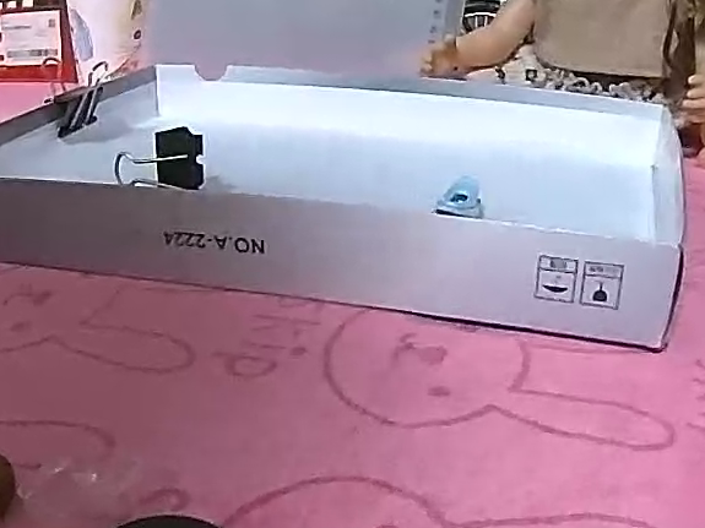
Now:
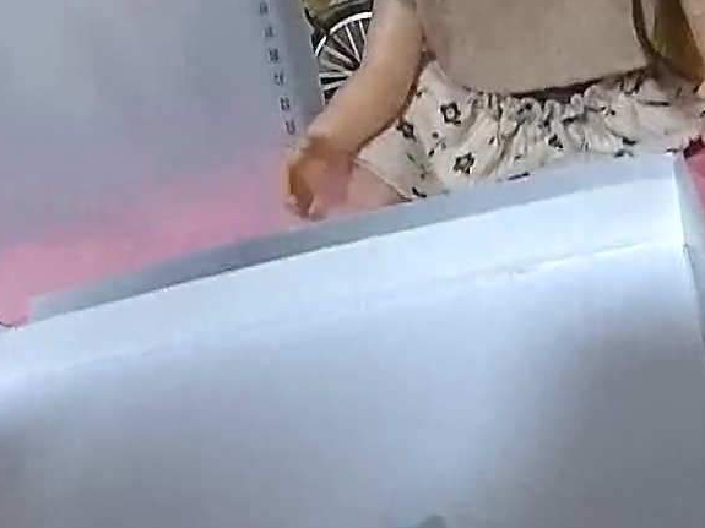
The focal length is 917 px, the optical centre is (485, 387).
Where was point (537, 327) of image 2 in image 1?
[555, 164]
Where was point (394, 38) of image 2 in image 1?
[515, 17]
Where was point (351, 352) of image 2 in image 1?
[439, 147]
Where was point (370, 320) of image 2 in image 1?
[454, 140]
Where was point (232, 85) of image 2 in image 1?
[404, 7]
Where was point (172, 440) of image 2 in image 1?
[313, 150]
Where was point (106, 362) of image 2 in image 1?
[266, 119]
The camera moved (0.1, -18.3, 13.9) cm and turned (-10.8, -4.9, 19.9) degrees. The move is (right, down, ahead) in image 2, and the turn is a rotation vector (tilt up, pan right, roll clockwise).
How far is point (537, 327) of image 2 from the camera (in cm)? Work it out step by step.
Same point in image 1: (555, 164)
Lens distortion: small
Corrected for the turn = (555, 164) rotated by (10.8, 4.9, -19.9) degrees = (523, -55)
Disparity in y = -55 - 327 = -382 px
Pixels from centre = -55 - 387 = -442 px
Depth = (focal length * move down - pixels from centre * move ahead) / disparity = (917 * (-18.3) - (-442) * 13.9) / (-382) = (-16781.1 - (-6143.8)) / (-382) = -10637.3 / (-382) = 27.8 cm
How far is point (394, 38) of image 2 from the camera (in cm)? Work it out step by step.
Same point in image 1: (515, 17)
Lens distortion: too large to triangulate
Estimated depth: about 33.5 cm
